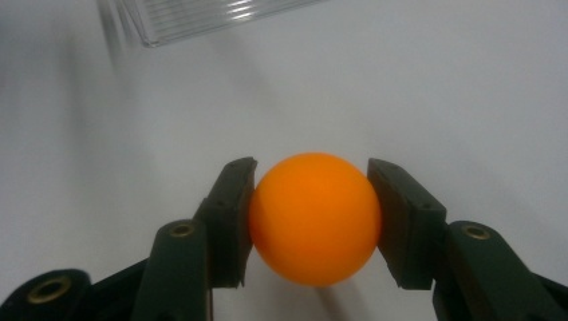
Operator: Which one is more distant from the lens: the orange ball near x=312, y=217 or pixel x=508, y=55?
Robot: Pixel x=508, y=55
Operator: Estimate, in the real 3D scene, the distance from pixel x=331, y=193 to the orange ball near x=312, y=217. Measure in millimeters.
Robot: Approximately 7 mm
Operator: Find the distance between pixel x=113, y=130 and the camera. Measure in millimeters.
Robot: Approximately 180 mm
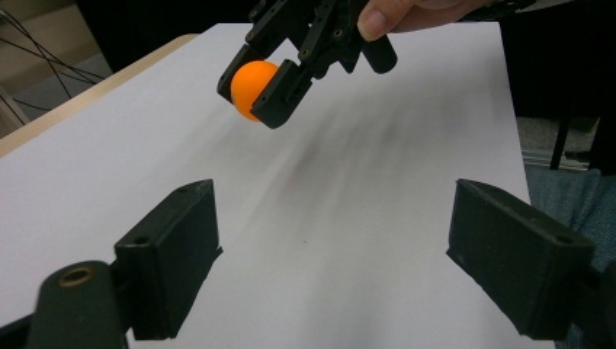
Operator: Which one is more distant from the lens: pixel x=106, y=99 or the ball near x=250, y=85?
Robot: Pixel x=106, y=99
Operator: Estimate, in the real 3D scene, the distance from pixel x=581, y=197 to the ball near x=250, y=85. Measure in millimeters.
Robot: Approximately 361 mm
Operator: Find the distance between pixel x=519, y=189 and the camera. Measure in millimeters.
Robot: Approximately 244 mm
